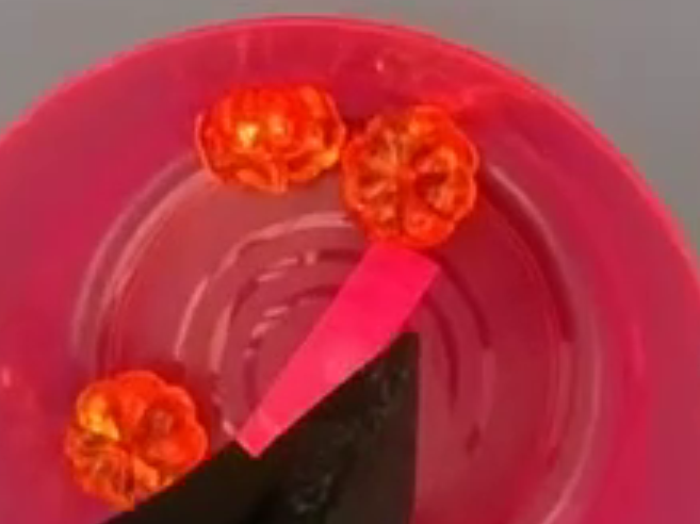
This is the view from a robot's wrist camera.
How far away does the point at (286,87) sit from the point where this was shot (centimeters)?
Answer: 16.4
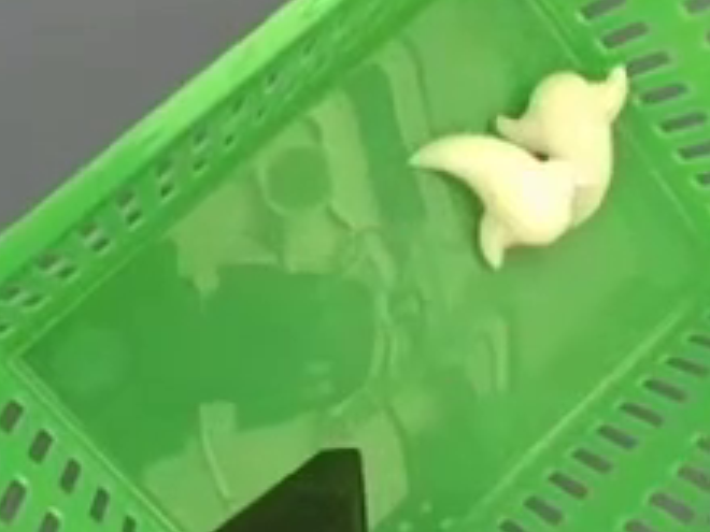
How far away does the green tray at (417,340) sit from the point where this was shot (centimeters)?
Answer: 20.3
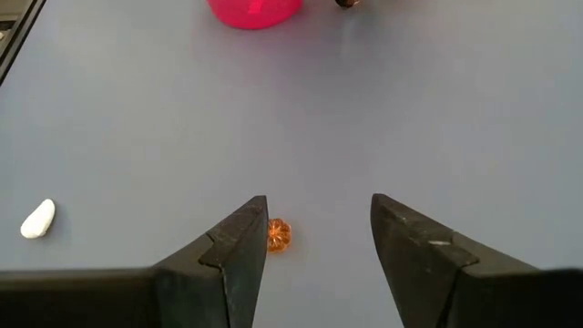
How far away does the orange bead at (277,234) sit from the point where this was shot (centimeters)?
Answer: 19.9
